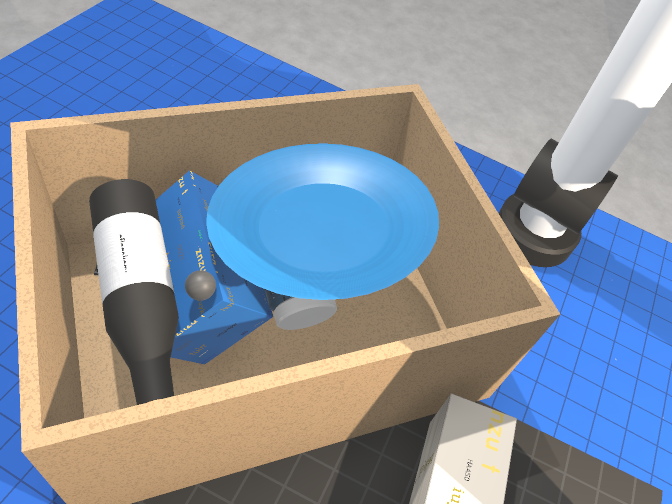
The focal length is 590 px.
Measured from the camera, the surface at (x=36, y=18) is 188.8 centimeters away.
Of the two, the surface at (x=119, y=75) and the plate at (x=322, y=221), the one nearest the camera is the plate at (x=322, y=221).
The depth of the surface at (x=133, y=372) is 47.6 centimeters.
The straight-line distance between the plate at (x=322, y=221) and the surface at (x=133, y=372) is 21.1 centimeters.
Looking through the camera, the surface at (x=130, y=311) is about 48.3 centimeters away.
